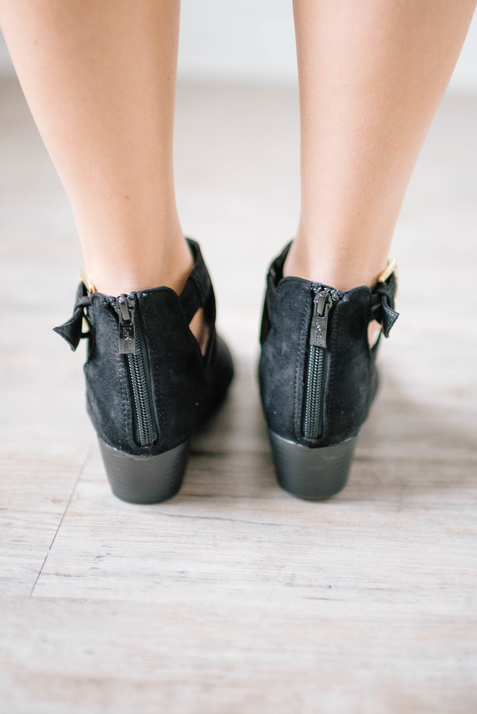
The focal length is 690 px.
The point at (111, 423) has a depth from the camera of 44 centimeters.
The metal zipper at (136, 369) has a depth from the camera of 42 centimeters.
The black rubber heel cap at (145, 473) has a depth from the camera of 45 centimeters.
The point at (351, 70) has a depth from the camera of 36 centimeters.
